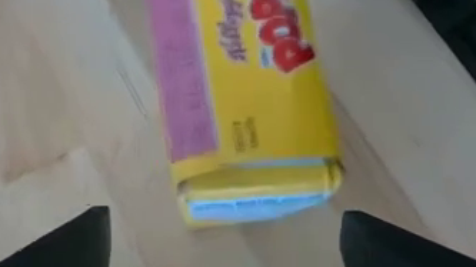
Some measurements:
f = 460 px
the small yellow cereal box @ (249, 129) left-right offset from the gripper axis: right by 0.4 centimetres
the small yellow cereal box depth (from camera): 10.3 centimetres
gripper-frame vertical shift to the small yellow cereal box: up by 2.4 centimetres
